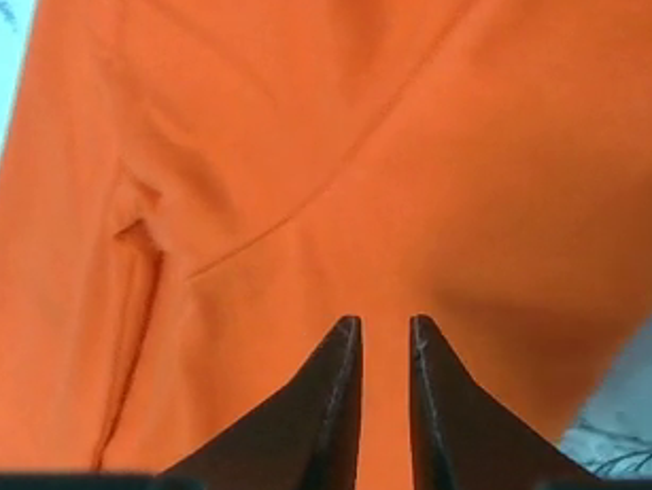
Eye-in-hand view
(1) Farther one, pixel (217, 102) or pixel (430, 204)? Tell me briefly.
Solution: I think pixel (217, 102).
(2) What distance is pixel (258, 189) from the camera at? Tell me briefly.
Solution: 20.9 cm or so.
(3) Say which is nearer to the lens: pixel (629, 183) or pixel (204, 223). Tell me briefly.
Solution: Pixel (629, 183) is nearer.
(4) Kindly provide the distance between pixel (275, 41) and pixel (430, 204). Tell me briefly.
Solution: roughly 6.0 cm
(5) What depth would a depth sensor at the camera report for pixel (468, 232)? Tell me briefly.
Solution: That's 16.1 cm.
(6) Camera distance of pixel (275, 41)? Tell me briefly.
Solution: 19.7 cm from the camera.
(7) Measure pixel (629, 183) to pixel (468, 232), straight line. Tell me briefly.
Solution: roughly 3.3 cm
